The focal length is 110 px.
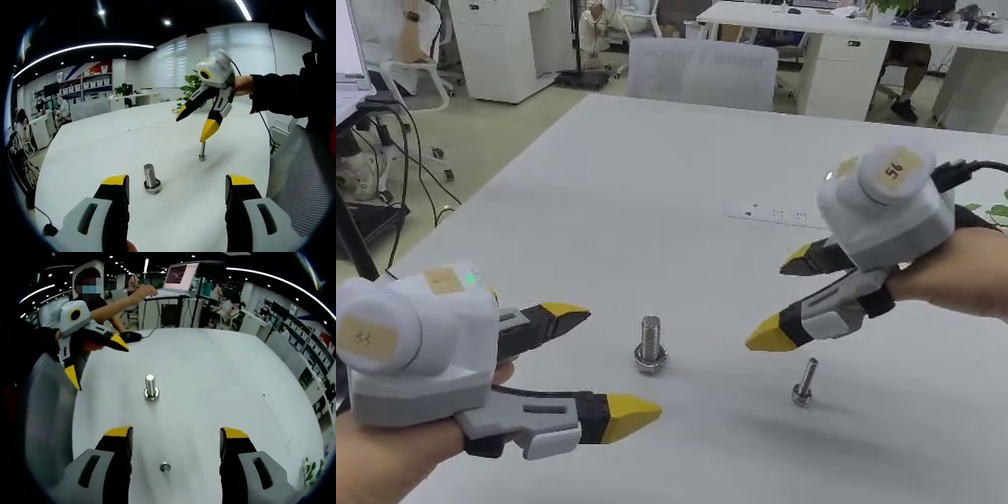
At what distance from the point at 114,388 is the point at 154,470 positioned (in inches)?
8.69

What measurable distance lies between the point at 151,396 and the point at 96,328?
0.682ft

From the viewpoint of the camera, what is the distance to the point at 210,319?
195.9 cm

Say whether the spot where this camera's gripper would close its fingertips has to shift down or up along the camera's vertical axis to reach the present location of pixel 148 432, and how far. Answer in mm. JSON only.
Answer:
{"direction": "down", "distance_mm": 44}

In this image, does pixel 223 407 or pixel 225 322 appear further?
pixel 225 322

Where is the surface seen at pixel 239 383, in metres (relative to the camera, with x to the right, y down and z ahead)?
(0.221, 0.011, 0.321)

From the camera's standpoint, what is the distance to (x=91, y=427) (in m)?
0.189

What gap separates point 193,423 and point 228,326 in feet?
7.454

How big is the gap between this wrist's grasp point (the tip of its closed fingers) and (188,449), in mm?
103

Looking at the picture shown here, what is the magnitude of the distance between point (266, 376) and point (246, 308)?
465.0 cm

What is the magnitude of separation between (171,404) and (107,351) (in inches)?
12.88

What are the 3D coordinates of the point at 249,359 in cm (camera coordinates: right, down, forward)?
(37.1, -9.9, 43.5)

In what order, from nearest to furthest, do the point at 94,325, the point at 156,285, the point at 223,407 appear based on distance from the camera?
the point at 94,325, the point at 223,407, the point at 156,285

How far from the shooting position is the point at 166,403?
25.7cm

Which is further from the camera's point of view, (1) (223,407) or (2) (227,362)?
(2) (227,362)

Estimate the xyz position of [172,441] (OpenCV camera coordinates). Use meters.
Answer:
(0.002, 0.120, 0.201)

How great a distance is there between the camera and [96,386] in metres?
0.265

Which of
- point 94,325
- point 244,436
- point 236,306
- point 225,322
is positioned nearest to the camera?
point 244,436

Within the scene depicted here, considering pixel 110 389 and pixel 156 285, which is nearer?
pixel 110 389

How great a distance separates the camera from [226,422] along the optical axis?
0.233 meters

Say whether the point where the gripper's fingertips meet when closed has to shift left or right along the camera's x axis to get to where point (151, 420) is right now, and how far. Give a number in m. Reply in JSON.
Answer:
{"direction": "left", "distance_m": 0.049}

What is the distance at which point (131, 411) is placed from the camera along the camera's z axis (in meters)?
0.233

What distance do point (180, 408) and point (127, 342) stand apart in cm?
33.9

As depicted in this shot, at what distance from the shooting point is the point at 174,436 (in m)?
0.207

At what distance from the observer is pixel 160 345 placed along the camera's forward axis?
418 millimetres

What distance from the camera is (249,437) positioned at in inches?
8.02

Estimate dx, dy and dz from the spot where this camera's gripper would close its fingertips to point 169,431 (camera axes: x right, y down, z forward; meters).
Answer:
(-0.010, 0.043, 0.088)
